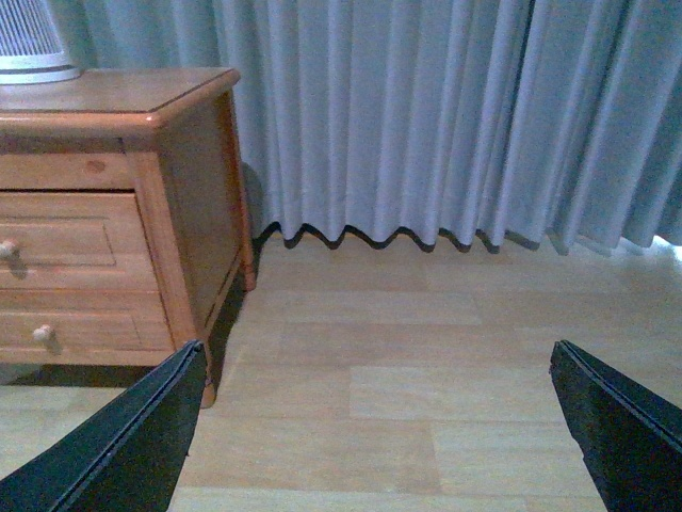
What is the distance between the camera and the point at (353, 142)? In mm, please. around 996 mm
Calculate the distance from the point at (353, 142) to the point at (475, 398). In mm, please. around 614 mm
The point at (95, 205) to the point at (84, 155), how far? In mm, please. around 62 mm
